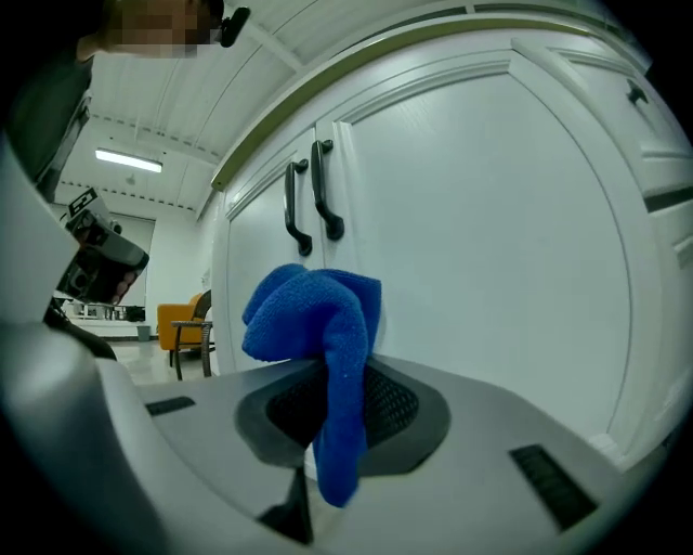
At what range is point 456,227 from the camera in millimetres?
94

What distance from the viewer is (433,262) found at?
101 millimetres

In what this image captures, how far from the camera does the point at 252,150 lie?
27.7cm

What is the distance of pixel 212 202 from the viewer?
253.4 cm

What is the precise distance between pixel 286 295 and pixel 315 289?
1.6cm

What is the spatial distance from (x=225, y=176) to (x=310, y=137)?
0.303 meters

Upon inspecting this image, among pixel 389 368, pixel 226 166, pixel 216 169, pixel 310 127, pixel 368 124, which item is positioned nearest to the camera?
pixel 389 368

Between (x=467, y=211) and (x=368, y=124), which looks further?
(x=368, y=124)

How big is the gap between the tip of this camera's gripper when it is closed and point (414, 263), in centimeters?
7.9

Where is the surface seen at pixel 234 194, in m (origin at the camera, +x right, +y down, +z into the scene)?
(-0.248, -0.172, 0.296)

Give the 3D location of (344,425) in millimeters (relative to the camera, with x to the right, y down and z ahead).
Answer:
(-2, 97, 81)

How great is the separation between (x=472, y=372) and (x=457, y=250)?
0.080m

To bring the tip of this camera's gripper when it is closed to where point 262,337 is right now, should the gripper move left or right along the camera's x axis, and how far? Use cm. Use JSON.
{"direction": "left", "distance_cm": 4.0}

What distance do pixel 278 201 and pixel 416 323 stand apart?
21.6 cm

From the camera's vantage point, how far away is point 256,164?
0.840ft

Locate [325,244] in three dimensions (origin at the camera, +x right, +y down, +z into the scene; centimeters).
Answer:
(-2.0, -2.6, 14.7)

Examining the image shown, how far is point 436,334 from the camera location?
0.315 feet

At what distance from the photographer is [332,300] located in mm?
88

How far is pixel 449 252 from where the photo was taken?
0.315ft

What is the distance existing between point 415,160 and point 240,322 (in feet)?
1.016

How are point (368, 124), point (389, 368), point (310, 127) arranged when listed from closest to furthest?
point (389, 368)
point (368, 124)
point (310, 127)

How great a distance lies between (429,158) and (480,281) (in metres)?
0.099

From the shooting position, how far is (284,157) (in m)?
0.205

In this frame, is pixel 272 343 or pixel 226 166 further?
pixel 226 166

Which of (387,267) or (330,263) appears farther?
(330,263)

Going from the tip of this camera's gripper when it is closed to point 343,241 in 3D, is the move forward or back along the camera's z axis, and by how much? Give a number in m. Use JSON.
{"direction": "forward", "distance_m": 0.030}

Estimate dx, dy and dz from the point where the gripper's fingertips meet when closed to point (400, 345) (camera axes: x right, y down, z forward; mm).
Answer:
(44, -2, 1)
